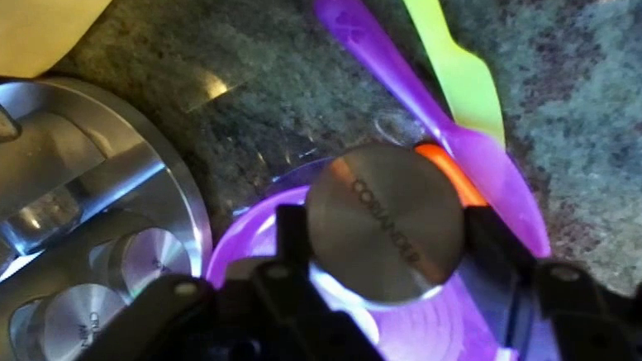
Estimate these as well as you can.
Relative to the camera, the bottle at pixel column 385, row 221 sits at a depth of 15.7 centimeters.
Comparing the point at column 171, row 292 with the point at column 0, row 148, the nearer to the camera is the point at column 171, row 292.
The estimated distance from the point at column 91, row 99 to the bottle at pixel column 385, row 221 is 22.7 centimeters.
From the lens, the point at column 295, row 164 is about 33.4 centimeters away.
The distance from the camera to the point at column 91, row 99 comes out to 32.5 centimeters.
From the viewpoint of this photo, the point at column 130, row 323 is 10.5 centimeters away.
